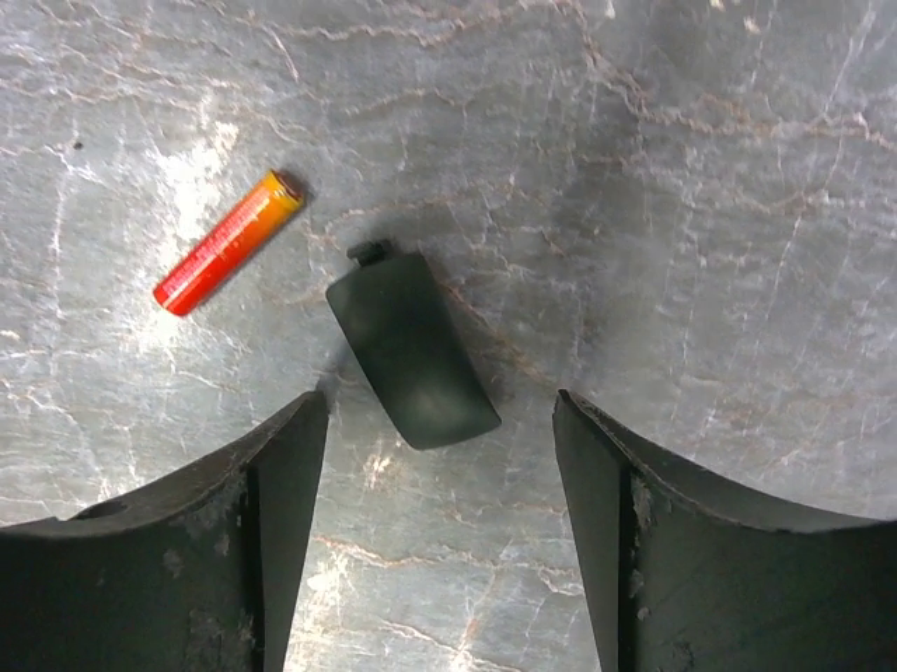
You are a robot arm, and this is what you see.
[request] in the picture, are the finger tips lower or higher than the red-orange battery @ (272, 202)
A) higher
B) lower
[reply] B) lower
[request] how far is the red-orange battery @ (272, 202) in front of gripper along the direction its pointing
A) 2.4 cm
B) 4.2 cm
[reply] A) 2.4 cm
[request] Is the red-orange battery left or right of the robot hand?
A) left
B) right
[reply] A) left
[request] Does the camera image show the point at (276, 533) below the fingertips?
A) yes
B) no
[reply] A) yes
